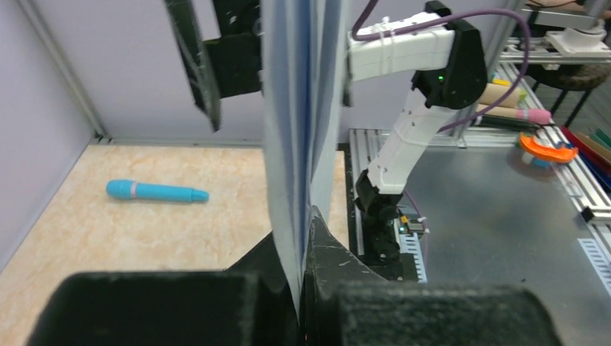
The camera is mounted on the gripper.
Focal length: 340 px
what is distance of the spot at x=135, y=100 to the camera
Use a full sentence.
The spot at x=135, y=100 sits 91.1 centimetres from the camera.
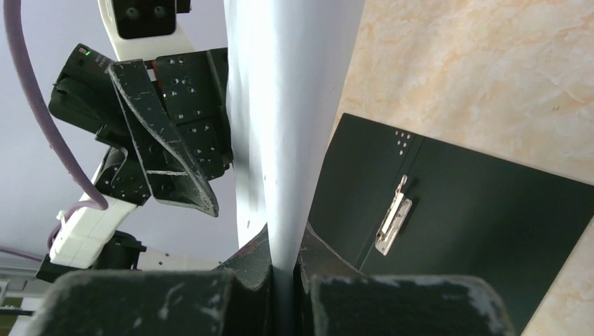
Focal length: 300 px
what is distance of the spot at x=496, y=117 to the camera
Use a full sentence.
The spot at x=496, y=117 sits 40.4 centimetres from the camera.
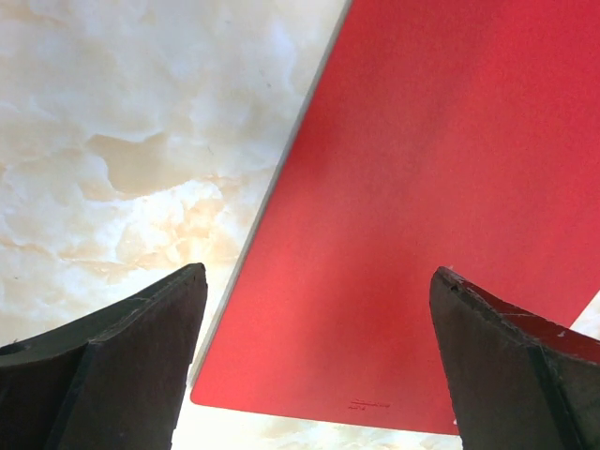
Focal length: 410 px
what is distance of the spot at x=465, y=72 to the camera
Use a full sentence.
The spot at x=465, y=72 sits 19.0 centimetres from the camera.
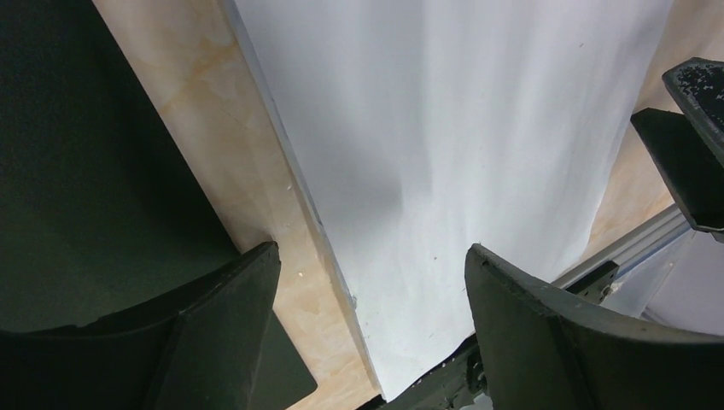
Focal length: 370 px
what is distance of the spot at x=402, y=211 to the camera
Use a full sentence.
The spot at x=402, y=211 sits 17.3 centimetres from the camera.
